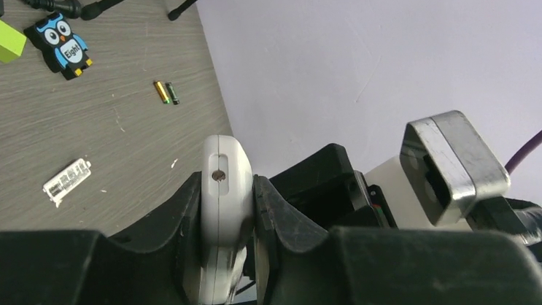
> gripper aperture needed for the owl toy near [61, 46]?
4.8 centimetres
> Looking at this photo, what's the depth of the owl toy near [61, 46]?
36.3 centimetres
